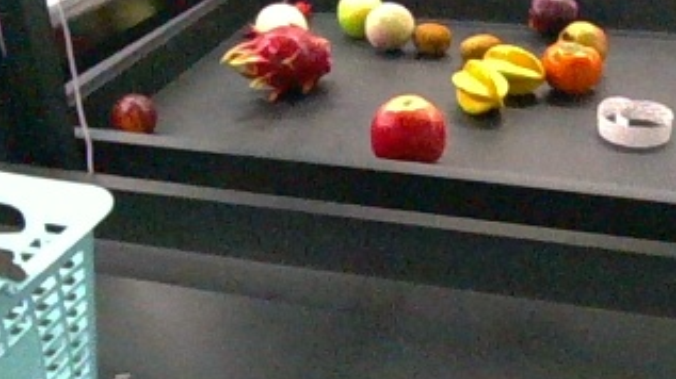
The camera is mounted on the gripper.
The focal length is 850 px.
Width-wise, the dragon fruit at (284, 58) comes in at 0.12 metres.
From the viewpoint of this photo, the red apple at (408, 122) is 1.07 metres away.
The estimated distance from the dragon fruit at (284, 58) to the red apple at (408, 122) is 0.29 metres.
